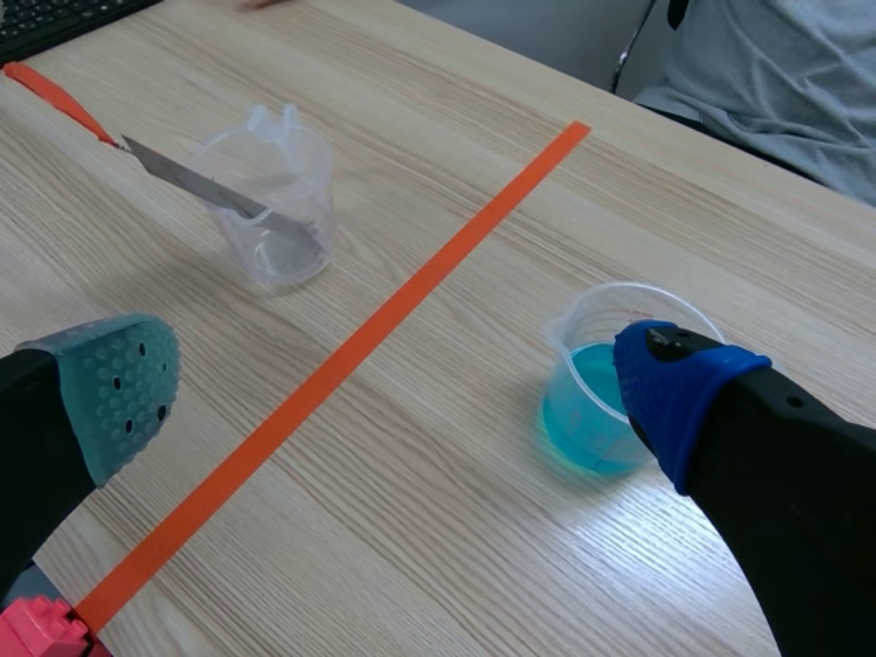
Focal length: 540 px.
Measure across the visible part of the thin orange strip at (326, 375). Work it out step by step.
Real size ~ 53.0 cm
Opposite edges: (85, 621), (575, 122)
Apparent size = sqrt((575 - 85)**2 + (621 - 122)**2) = 699 px
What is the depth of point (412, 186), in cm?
46.5
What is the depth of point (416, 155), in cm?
48.7
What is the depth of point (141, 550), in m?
0.30
